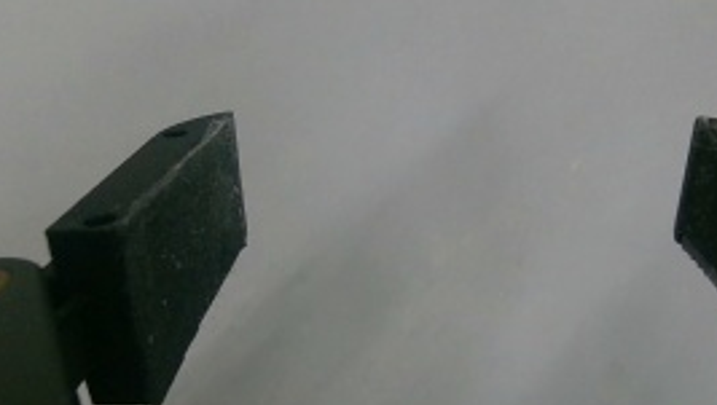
### what depth is the spot at (401, 71) at
The estimated depth of the spot at (401, 71) from the camera is 0.173 meters.

### depth of the spot at (704, 288)
Looking through the camera, the spot at (704, 288) is about 0.153 meters away.

### Range to the spot at (584, 277)?
Seen from the camera, the spot at (584, 277) lies at a depth of 0.152 meters.

### More than 0.07 meters between the camera and the spot at (374, 100)? Return a boolean.
True

### Check whether the distance from the camera to the spot at (71, 124) exceeds 0.07 meters. Return a boolean.
True

### Does the spot at (385, 100) sit beyond the 0.08 meters mark from the camera? Return a boolean.
True

